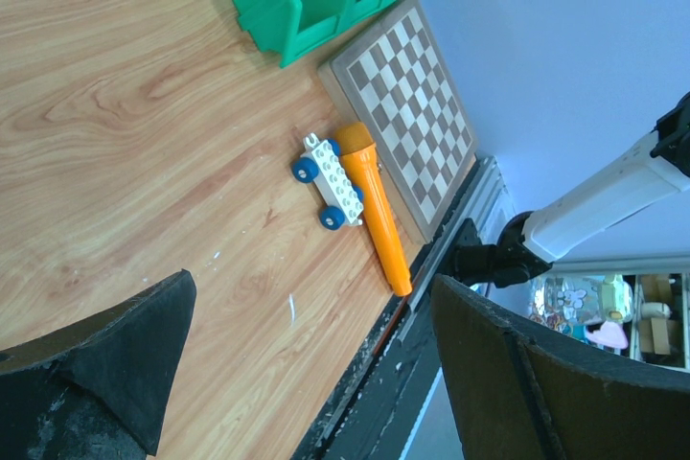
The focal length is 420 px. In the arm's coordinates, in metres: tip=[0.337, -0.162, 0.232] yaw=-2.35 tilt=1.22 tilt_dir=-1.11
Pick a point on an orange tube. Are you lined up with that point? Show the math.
Orange tube: at (358, 153)
Going straight down, the gripper lands at: (111, 298)
Gap right in the image ≈ 0.242 m
Gap up in the image ≈ 0.176 m
Image right, in the arm's axes = (cos(yaw), sin(yaw)) = (cos(-2.35), sin(-2.35)) = (-0.703, -0.711)
Image up, in the arm's axes = (-sin(yaw), cos(yaw)) = (0.711, -0.703)
Move = gap right × image right + gap up × image up = 0.242 × (-0.703, -0.711) + 0.176 × (0.711, -0.703) = (-0.045, -0.296) m
Goal = tip + move = (0.337, -0.162) + (-0.045, -0.296) = (0.292, -0.458) m
Length of the move = √((-0.045)² + (-0.296)²) = 0.299 m
Lined up (within 0.02 m)? 0.299 ≥ 0.02, so no
